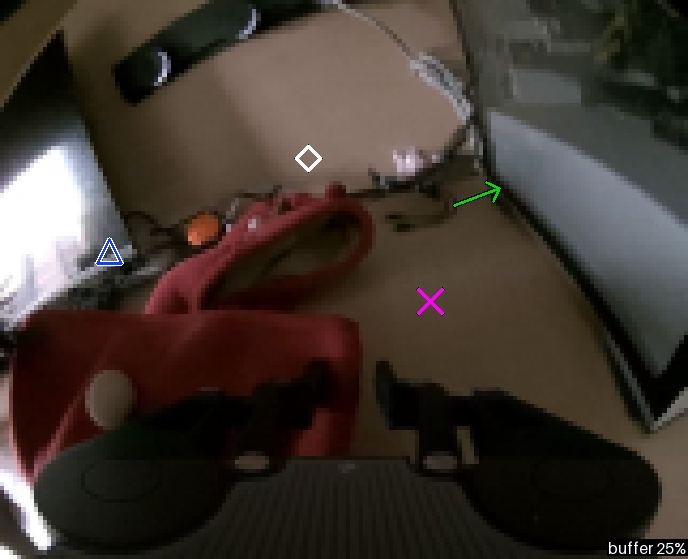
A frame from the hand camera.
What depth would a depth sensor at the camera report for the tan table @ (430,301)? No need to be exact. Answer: The distance between the lens and the tan table @ (430,301) is 0.27 metres.
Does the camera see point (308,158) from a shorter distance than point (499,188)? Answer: no
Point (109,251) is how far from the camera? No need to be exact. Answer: Point (109,251) is at a depth of 0.39 metres.
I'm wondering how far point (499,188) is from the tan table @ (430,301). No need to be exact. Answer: The 3D distance between the tan table @ (430,301) and point (499,188) comes to 0.18 metres.
